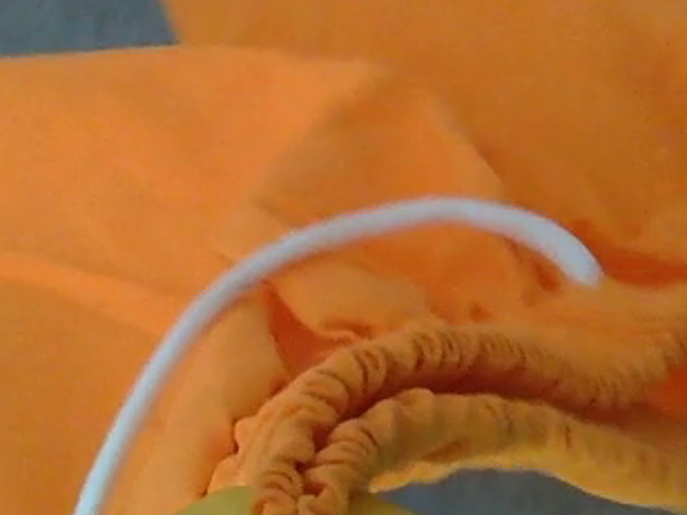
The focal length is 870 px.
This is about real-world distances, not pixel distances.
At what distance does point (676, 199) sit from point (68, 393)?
0.675ft

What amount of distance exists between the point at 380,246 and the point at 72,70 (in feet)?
0.476

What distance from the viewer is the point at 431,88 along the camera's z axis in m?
0.348

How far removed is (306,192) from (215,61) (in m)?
0.065

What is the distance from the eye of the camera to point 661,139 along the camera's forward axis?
0.937 feet

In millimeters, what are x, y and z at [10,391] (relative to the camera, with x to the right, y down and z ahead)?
(-112, 45, 290)

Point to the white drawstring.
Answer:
(255, 268)

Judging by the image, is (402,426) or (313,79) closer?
(402,426)

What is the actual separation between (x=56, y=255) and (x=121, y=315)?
34 millimetres

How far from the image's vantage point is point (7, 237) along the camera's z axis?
1.004ft

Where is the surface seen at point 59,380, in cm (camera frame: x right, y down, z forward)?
(-9.5, 4.1, 29.0)

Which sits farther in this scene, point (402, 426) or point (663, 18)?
point (663, 18)

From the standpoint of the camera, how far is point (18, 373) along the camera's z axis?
0.292m

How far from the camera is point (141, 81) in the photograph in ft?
1.003

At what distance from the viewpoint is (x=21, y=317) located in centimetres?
29.8

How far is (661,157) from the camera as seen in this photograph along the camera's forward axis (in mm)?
284

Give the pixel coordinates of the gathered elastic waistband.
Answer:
(331, 453)

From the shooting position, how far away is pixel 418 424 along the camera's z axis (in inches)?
3.87
